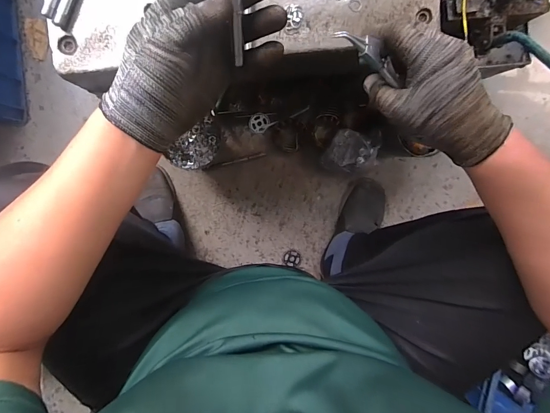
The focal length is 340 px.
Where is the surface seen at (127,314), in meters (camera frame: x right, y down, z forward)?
(-0.193, 0.139, 0.436)

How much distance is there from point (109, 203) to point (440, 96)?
0.31m

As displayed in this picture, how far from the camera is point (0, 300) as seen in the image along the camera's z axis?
0.26 m

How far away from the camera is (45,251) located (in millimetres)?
272

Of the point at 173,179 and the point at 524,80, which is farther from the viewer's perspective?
the point at 524,80

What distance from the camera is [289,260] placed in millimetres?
880

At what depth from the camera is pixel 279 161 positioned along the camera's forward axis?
835mm

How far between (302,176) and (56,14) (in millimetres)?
610

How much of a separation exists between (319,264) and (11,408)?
703mm

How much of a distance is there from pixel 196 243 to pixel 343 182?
0.40 meters

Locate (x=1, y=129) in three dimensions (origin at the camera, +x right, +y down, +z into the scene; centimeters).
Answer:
(-65.1, -18.5, 73.7)

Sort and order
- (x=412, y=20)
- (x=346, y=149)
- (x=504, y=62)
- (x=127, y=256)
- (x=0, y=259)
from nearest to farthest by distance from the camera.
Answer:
1. (x=0, y=259)
2. (x=412, y=20)
3. (x=127, y=256)
4. (x=504, y=62)
5. (x=346, y=149)

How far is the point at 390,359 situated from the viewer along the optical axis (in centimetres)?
37.4

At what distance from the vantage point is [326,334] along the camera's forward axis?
0.38 metres

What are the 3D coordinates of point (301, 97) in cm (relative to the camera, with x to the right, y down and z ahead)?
(6.2, -26.4, 79.2)

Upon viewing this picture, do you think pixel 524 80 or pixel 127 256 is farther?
pixel 524 80

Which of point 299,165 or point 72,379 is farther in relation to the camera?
point 299,165

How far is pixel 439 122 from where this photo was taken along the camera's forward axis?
1.024 ft

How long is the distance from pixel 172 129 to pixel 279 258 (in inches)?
24.92

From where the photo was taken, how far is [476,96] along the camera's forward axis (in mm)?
306

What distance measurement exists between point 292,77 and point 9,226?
2.125 ft

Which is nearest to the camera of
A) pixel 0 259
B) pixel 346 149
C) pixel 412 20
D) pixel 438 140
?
pixel 0 259

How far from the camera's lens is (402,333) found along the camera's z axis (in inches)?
18.68
